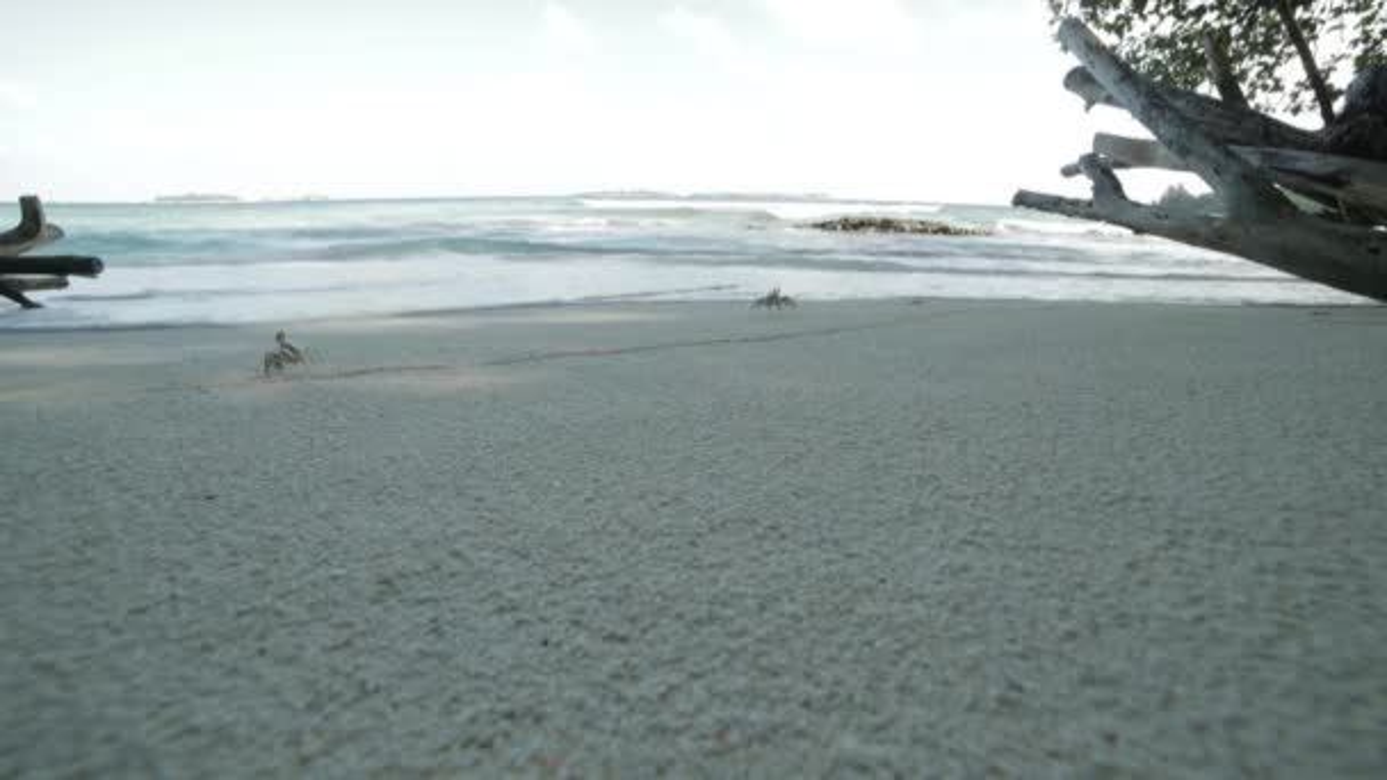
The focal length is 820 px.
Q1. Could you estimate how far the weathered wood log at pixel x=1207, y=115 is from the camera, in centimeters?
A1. Approx. 203.4 cm.

